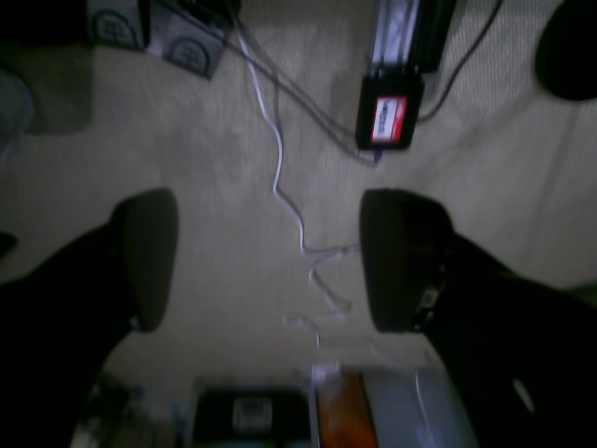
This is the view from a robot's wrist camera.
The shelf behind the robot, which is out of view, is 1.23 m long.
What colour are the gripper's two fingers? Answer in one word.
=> Black
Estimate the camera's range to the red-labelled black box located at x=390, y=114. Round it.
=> 61 cm
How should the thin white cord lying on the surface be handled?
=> Gently, without pulling or snagging it
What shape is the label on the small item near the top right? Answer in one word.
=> Rectangular
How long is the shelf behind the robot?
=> The shelf behind the robot is 1.23 m long.
